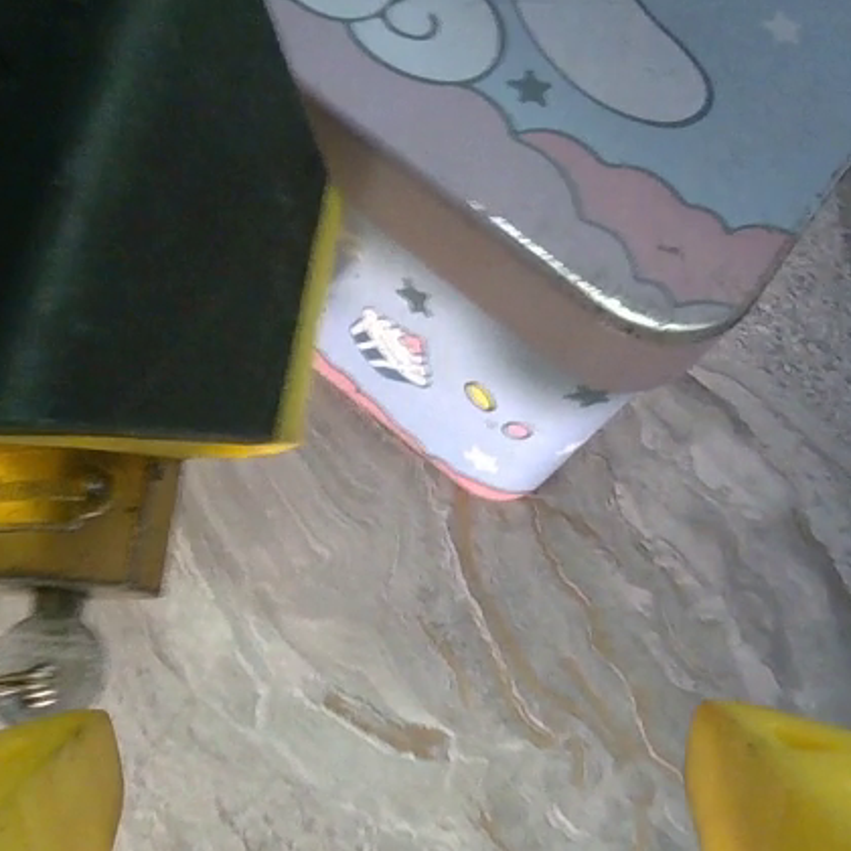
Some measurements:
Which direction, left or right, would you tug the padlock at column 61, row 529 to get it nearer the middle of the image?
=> right
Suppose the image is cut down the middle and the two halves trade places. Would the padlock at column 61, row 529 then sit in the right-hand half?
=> yes
